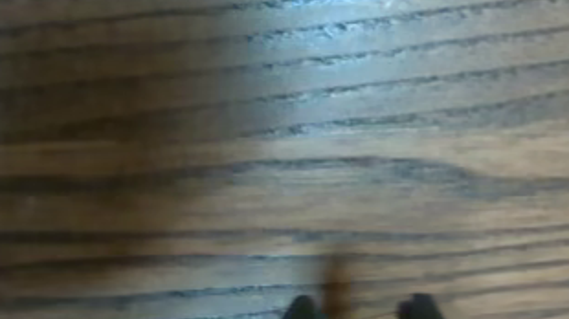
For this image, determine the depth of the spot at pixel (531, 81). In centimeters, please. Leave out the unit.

12

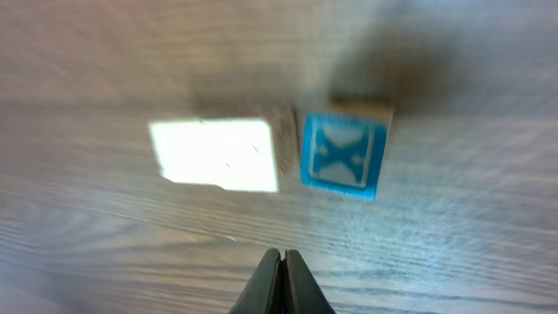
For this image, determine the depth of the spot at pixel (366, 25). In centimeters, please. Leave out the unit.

12

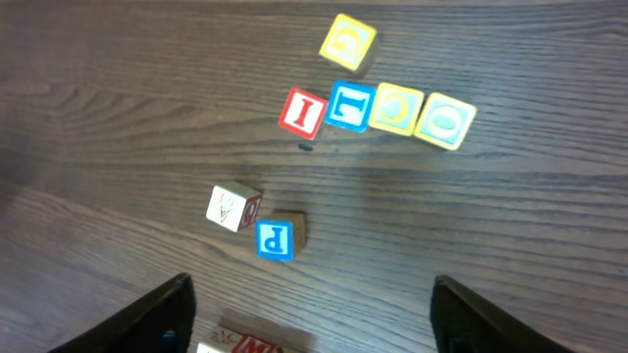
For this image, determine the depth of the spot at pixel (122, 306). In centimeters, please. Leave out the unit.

34

